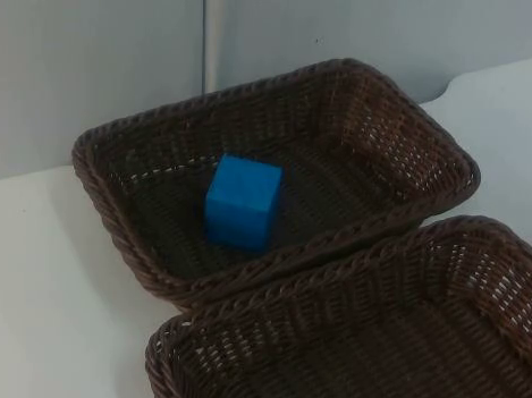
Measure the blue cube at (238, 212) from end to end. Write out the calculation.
True span: about 6.8 cm
Edges: (231, 245), (251, 161)
Span in the image = sqrt((251 - 231)^2 + (245 - 161)^2) = 86 px
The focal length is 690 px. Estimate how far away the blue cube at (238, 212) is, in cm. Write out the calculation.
Distance = focal length * true span / span in the image = 690 * 6.8 / 86 = 54.6 cm
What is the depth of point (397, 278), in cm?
52.2
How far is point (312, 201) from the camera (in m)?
0.604
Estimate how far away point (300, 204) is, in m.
0.601
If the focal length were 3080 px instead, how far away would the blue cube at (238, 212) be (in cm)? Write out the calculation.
Distance = focal length * true span / span in the image = 3080 * 6.8 / 86 = 243.5 cm
